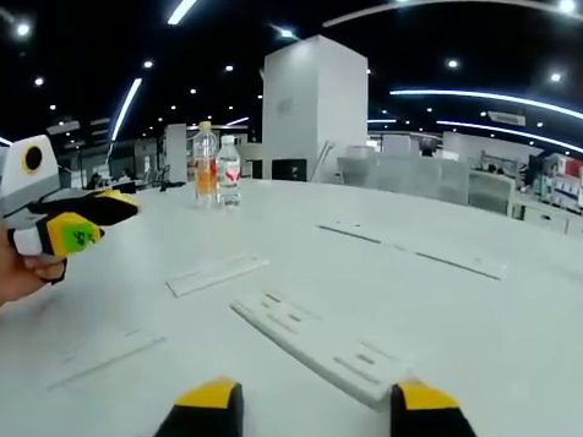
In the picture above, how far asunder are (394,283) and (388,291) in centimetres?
2.0

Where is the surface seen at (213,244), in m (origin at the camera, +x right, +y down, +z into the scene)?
(-0.108, 0.033, 0.346)

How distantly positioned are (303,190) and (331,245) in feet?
2.125

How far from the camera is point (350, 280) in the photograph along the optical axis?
9.10 inches

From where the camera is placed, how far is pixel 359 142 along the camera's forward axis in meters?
3.463

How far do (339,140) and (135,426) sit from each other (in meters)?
3.369

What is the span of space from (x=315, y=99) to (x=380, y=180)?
82.38 inches

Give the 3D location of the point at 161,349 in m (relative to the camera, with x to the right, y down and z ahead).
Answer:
(-0.087, 0.080, 0.136)

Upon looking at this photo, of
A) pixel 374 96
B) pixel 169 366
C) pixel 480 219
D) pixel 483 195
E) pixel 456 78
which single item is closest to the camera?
pixel 169 366

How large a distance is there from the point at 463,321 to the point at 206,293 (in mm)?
216

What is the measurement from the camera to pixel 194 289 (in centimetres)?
21.7

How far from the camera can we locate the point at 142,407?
0.292 ft

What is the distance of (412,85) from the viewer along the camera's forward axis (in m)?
4.154

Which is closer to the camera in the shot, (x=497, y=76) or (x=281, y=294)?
(x=281, y=294)

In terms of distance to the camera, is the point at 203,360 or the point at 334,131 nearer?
the point at 203,360

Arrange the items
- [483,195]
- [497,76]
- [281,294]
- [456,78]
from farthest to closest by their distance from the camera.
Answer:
[456,78] → [497,76] → [483,195] → [281,294]

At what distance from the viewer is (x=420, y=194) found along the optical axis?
1.026 meters

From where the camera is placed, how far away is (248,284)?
229 millimetres

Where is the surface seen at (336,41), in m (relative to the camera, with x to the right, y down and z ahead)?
(0.555, -2.607, 3.050)

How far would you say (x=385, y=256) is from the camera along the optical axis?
294mm

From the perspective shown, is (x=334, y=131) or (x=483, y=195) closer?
(x=483, y=195)

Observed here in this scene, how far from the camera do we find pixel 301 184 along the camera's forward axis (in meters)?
1.215

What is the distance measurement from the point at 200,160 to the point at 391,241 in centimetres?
49.4
